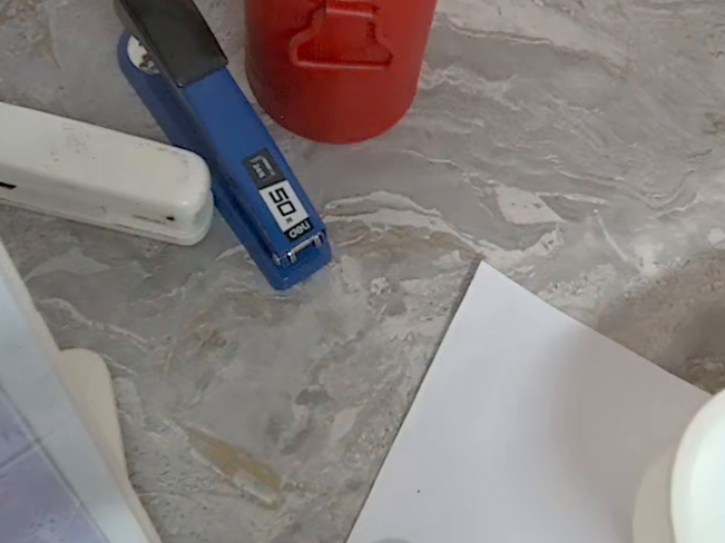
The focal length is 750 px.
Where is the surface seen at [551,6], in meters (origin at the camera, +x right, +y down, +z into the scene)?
(0.111, -0.144, 0.424)

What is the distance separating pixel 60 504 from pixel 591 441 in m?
0.22

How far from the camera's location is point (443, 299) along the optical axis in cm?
35.2

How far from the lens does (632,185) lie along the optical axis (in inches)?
15.17

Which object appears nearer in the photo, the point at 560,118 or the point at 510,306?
the point at 510,306

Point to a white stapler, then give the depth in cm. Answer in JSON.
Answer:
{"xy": [82, 173], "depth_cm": 31.7}

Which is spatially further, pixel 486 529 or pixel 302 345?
pixel 302 345

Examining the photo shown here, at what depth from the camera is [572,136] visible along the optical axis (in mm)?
392

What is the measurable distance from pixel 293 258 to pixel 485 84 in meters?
0.15

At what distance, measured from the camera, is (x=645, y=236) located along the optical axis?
1.230 feet

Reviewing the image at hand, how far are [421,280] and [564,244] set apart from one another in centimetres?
7.6

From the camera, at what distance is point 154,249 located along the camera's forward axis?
347 mm

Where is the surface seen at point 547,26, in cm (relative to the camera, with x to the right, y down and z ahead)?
(10.7, -13.1, 41.8)

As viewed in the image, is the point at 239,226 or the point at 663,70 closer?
the point at 239,226

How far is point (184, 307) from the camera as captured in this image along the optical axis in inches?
13.33

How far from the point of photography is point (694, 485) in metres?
0.26

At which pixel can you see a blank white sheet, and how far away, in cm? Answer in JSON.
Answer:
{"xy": [511, 464], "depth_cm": 32.6}

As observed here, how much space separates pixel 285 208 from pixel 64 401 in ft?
0.52

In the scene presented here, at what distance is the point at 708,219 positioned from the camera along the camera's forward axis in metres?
0.38

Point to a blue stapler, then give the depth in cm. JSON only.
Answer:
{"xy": [219, 127], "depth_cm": 32.2}
